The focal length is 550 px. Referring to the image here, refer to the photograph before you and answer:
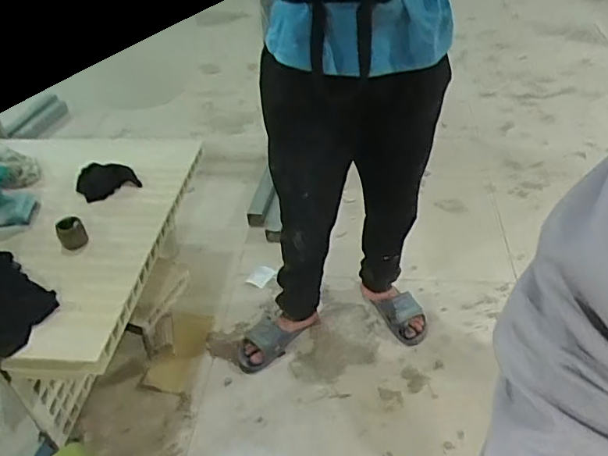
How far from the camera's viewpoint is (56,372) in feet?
3.34

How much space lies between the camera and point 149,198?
1.30 m

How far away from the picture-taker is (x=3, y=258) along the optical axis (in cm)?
115.5

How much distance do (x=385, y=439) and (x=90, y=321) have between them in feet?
2.17

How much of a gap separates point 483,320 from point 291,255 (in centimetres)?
58.3

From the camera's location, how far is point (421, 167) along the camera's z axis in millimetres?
1243

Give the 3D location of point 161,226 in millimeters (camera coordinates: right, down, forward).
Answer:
(-325, -3, 1260)

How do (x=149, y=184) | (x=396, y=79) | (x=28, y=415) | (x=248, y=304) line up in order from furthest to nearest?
(x=248, y=304) → (x=149, y=184) → (x=28, y=415) → (x=396, y=79)

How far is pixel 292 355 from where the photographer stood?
1.36 meters

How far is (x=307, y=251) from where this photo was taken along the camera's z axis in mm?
1203

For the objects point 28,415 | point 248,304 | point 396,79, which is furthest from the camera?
point 248,304

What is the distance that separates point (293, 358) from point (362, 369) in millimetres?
171

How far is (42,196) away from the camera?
4.289 ft

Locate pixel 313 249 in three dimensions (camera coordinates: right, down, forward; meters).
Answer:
(0.021, 0.047, 1.198)

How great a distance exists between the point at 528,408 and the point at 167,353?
3.991ft

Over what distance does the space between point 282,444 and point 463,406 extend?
0.42 m

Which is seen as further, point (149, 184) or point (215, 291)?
point (215, 291)

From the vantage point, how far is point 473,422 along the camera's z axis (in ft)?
3.98

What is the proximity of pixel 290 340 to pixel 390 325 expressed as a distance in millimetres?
264

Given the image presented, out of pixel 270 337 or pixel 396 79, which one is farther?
pixel 270 337

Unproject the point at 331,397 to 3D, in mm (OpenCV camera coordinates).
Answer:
(64, 394, 1275)

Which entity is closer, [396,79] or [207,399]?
[396,79]

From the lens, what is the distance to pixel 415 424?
3.982 feet
